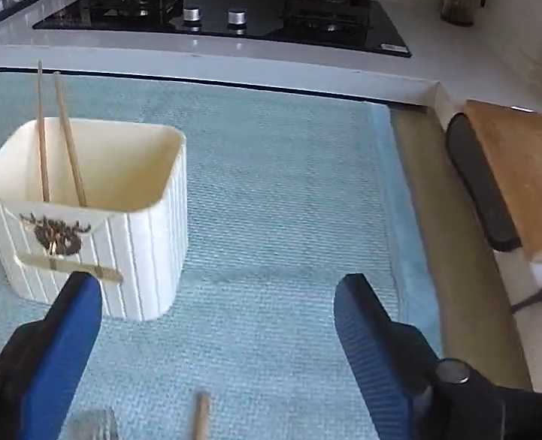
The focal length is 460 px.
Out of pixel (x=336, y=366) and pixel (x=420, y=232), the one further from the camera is pixel (x=420, y=232).
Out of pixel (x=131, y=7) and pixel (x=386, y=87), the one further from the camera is pixel (x=131, y=7).
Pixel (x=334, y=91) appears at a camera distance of 735 millimeters.
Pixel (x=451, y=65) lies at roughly 780 millimeters from the camera.
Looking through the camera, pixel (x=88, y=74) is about 744 millimeters away.
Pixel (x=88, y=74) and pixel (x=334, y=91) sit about 432 millimeters from each other.
